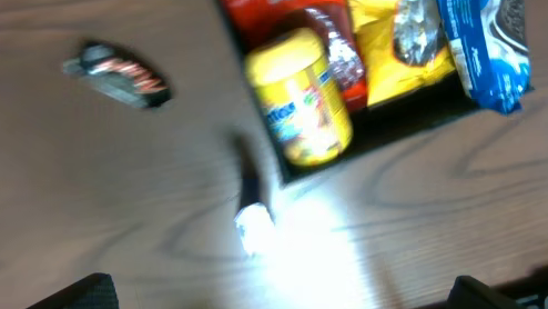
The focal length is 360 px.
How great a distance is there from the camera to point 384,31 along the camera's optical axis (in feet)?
0.893

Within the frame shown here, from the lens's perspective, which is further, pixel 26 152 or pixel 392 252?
pixel 392 252

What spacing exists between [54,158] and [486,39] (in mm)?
363

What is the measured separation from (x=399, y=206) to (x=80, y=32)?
33.6 cm

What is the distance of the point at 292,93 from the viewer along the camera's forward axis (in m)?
0.247

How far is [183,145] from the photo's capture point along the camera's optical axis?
13.24 inches

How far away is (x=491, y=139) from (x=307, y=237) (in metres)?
0.208

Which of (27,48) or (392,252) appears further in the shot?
(392,252)

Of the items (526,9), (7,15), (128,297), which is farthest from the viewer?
(128,297)

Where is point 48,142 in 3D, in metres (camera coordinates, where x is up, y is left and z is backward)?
(0.010, 0.205, -0.328)

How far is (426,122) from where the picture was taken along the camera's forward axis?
0.872ft

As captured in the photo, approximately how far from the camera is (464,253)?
1.270 ft

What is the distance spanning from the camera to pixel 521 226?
382 millimetres

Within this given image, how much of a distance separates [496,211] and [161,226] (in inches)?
13.73

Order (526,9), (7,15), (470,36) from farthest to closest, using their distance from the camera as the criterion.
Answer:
(526,9)
(7,15)
(470,36)

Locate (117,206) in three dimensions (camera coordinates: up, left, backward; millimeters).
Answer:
(-50, 152, -349)

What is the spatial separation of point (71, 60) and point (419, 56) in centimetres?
28.6

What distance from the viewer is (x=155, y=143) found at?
0.334 m

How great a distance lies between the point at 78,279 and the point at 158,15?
27.4 cm

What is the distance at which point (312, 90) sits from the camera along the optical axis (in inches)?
9.79

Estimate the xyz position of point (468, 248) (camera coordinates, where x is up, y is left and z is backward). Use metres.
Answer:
(-0.103, -0.213, -0.386)

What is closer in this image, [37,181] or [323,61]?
[323,61]

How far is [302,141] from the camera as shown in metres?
0.259
